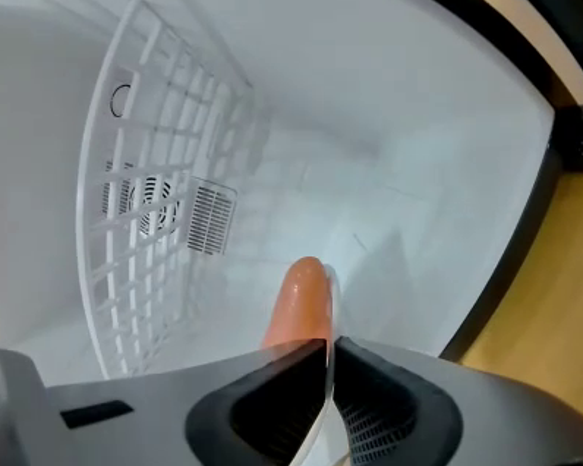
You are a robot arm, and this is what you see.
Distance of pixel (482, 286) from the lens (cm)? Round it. It's 8 centimetres away.
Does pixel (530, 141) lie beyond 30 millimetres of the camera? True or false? true
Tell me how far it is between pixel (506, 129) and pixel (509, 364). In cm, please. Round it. My estimate is 13 centimetres.
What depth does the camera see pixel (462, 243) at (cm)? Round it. It's roughly 9 centimetres from the lens.
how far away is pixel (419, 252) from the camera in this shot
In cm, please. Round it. About 12 centimetres from the camera.
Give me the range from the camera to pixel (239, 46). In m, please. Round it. About 0.13 metres from the camera.
